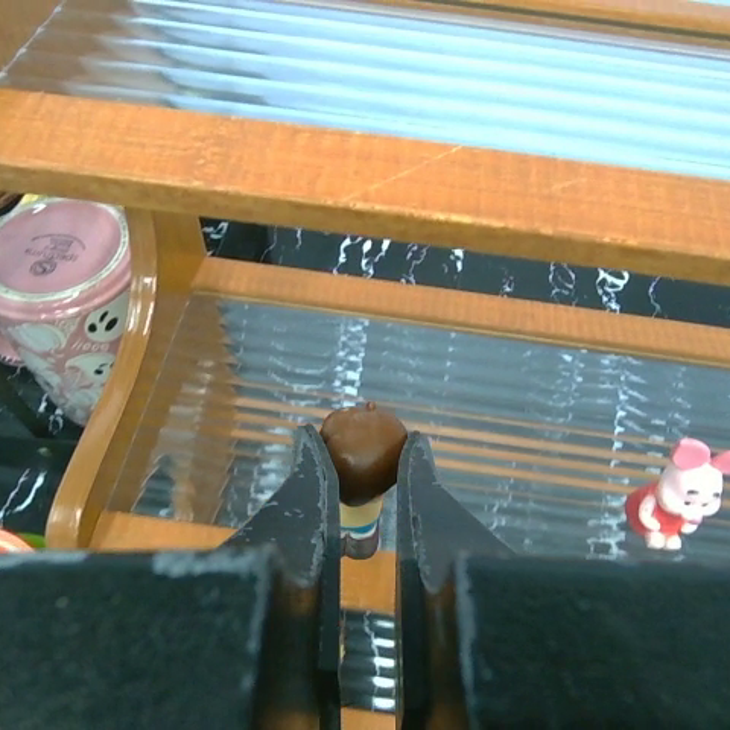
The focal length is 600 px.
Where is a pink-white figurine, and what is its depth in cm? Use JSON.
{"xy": [666, 510], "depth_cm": 20.2}
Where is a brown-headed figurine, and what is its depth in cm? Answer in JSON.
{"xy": [365, 434], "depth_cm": 13.4}
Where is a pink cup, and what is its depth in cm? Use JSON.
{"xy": [52, 266], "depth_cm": 29.3}
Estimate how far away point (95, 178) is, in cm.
11.0
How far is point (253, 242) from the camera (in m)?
0.491
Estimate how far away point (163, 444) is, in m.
0.229
